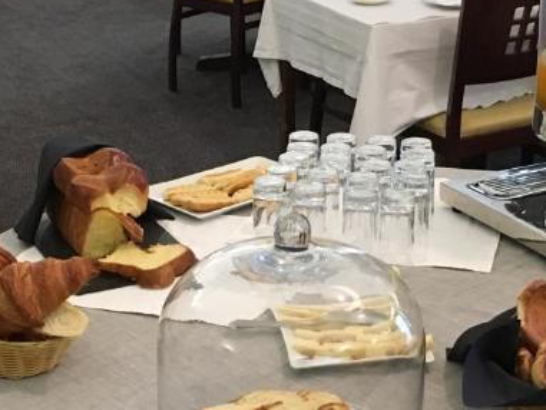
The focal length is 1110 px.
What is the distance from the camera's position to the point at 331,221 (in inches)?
57.2

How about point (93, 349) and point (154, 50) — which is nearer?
point (93, 349)

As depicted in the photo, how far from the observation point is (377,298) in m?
1.17

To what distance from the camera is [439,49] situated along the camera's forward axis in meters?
2.65

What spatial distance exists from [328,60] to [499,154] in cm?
101

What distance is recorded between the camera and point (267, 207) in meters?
1.45

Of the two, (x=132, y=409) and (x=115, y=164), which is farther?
(x=115, y=164)

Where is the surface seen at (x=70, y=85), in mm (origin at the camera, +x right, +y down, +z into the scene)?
(-815, -484, 4480)

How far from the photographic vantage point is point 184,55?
4.86 meters

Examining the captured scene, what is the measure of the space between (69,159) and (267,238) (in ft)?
1.34

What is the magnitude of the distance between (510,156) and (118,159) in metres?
2.26

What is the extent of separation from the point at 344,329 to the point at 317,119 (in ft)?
6.47

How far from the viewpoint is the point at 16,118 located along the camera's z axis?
4092mm

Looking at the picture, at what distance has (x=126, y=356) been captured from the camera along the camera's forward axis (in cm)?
124

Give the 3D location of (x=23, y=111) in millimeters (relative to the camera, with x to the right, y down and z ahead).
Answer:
(-934, -353, 4172)

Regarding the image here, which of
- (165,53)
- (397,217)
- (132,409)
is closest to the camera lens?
(132,409)

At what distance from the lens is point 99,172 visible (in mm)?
1480

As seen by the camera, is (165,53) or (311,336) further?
(165,53)

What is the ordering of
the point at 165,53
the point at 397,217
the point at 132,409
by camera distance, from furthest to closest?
the point at 165,53 > the point at 397,217 > the point at 132,409

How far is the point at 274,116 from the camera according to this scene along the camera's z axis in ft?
13.2

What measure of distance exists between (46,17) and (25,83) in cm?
119

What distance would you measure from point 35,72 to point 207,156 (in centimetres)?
135

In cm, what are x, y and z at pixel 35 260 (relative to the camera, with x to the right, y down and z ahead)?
(-31, 7, 145)
